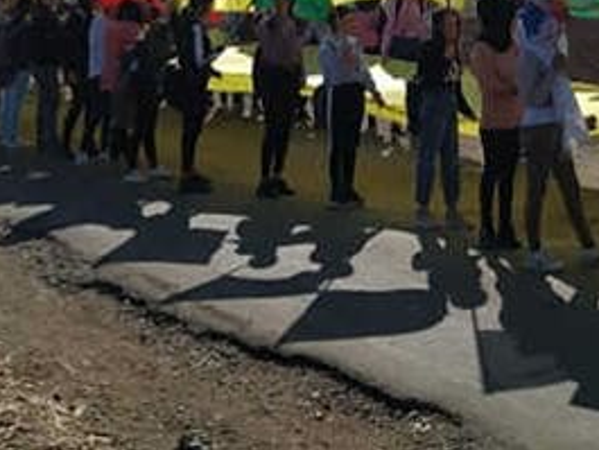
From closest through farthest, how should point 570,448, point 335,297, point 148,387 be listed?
point 570,448, point 148,387, point 335,297

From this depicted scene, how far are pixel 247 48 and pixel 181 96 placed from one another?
5.57 meters

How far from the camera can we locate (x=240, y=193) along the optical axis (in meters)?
11.6

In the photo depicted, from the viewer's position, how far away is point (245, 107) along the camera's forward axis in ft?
60.9

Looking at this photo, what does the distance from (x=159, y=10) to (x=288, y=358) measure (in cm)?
739

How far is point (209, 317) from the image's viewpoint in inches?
295

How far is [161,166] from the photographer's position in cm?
1308

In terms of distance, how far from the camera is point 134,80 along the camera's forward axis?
490 inches

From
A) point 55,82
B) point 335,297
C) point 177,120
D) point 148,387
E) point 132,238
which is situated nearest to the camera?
point 148,387

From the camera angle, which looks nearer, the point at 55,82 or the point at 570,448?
the point at 570,448

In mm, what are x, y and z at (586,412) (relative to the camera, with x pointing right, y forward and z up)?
(1256, 5765, -822)

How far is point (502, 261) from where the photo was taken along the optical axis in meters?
8.67

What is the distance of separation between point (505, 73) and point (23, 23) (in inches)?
268

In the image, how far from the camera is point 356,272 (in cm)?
847

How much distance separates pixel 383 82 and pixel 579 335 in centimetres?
743

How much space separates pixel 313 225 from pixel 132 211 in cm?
153

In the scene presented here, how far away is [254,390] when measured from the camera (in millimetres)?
6374

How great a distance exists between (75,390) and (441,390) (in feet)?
5.55

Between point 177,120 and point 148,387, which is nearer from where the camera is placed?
point 148,387

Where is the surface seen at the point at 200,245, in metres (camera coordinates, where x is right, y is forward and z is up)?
(-0.68, 9.36, -0.14)

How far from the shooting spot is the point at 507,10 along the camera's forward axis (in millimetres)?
8607

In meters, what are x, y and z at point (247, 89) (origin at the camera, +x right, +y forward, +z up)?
(-0.62, 16.15, 1.65)

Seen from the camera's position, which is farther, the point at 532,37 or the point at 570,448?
the point at 532,37
